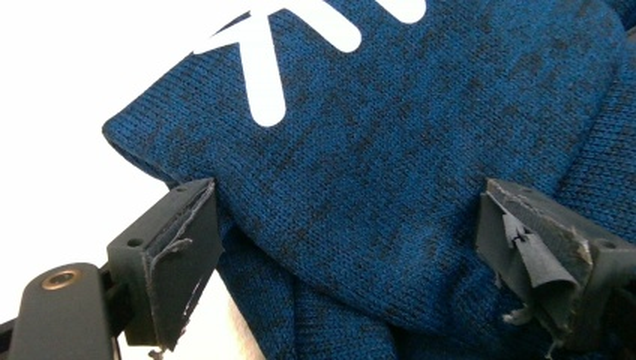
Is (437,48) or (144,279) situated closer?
(144,279)

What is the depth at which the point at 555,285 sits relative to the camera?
0.068 meters

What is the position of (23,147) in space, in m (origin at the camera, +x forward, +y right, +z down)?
(0.146, -0.133, -0.015)

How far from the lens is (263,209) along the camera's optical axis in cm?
10.5

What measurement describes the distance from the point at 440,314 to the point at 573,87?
9.8 cm

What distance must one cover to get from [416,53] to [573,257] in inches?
3.52

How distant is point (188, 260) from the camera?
0.077 m

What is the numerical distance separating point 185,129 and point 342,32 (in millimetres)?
70

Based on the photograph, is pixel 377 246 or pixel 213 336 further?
pixel 213 336

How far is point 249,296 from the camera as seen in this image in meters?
0.099

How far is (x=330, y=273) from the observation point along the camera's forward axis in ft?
0.307

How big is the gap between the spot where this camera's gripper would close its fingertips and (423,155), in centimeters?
3.4

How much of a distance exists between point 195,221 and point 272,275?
0.032m

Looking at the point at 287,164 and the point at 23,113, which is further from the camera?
the point at 23,113

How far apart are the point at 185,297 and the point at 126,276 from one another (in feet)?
0.052

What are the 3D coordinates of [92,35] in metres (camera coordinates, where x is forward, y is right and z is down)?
(0.175, -0.123, -0.079)

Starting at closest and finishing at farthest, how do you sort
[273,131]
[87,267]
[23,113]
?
[87,267] < [273,131] < [23,113]

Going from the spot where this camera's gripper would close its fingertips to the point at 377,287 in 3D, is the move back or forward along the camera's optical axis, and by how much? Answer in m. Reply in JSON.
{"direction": "back", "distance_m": 0.021}

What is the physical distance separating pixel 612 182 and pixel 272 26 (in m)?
0.124

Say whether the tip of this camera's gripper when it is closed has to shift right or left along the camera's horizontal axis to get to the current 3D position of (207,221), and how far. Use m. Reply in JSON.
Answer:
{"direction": "left", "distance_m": 0.039}

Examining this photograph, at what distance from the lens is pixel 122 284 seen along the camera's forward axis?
2.52 inches

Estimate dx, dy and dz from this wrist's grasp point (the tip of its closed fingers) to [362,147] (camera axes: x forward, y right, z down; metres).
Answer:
(0.005, 0.006, -0.019)

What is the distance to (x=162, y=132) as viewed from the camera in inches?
4.02

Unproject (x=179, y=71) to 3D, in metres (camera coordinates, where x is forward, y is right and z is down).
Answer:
(0.111, -0.048, -0.037)

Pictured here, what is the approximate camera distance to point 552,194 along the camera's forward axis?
0.097 metres

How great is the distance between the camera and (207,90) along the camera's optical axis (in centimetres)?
11.9

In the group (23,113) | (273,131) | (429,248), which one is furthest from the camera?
(23,113)
